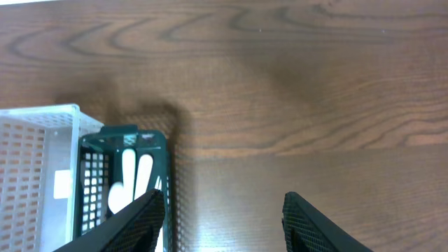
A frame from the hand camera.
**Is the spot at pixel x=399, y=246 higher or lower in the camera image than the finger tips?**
Lower

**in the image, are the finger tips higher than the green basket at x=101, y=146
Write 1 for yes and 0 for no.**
0

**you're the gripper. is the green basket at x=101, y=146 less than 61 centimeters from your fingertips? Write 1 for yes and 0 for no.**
1

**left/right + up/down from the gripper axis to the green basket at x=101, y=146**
Left 18.8 centimeters, down 10.5 centimeters

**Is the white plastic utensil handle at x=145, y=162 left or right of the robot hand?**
Left

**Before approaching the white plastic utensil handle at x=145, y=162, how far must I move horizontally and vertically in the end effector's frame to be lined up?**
Left 13.1 centimeters, down 14.5 centimeters

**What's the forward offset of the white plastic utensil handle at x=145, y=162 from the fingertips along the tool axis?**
About 25.0 centimeters

